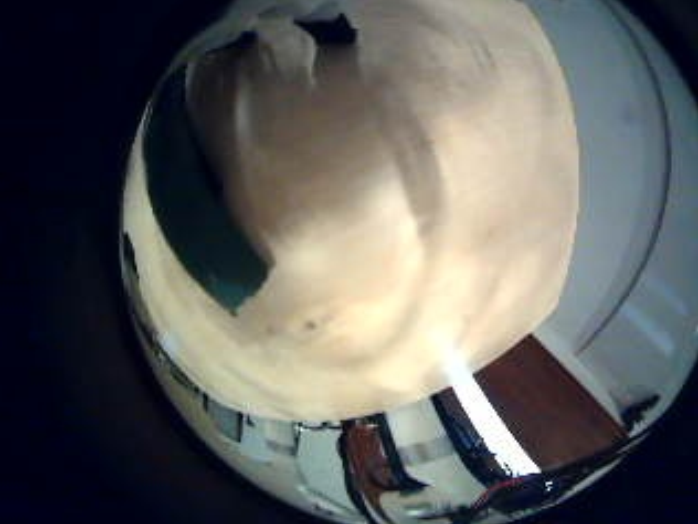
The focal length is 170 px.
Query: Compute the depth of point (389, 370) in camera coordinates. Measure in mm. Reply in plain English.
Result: From the viewpoint of this photo, point (389, 370) is 146 millimetres away.
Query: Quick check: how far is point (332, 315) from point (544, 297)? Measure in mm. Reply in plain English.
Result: The Euclidean distance from point (332, 315) to point (544, 297) measures 238 millimetres.
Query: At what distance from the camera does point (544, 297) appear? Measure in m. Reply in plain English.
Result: The camera is separated from point (544, 297) by 0.11 metres.
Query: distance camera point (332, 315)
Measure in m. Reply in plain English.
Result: Along the camera's viewing axis, point (332, 315) is 0.11 metres out.
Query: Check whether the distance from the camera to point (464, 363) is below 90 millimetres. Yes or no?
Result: no
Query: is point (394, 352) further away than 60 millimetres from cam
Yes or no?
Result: yes
